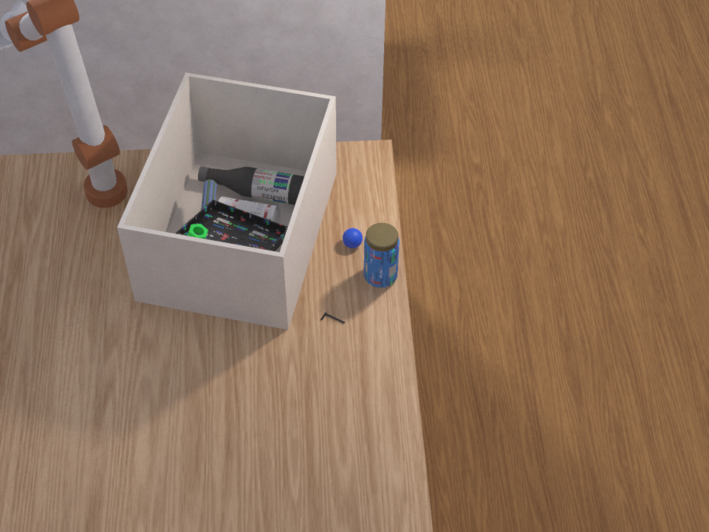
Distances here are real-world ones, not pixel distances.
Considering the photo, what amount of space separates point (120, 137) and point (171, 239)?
0.948m

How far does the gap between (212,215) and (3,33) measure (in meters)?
0.571

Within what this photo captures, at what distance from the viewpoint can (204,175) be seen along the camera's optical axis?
7.887 feet

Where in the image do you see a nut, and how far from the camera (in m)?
(198, 230), 2.190 m

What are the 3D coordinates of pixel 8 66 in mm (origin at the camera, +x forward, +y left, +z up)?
(2748, 795, 459)

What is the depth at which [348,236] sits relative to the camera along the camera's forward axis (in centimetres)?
231.9

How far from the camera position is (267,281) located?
2.120 m

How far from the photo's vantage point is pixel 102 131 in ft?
7.511

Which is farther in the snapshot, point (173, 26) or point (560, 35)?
point (560, 35)

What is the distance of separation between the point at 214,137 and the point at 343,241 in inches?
14.24

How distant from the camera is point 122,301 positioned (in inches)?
89.19

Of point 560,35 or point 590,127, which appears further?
point 560,35

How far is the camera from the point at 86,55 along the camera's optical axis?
273.5 centimetres

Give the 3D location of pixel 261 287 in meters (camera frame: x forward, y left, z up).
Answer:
(2.140, 0.166, -0.039)

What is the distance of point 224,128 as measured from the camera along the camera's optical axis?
7.936 feet

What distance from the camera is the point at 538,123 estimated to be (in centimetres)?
378.2

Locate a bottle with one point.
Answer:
(256, 182)

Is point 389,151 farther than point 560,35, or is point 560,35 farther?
point 560,35

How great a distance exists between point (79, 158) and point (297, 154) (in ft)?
1.419
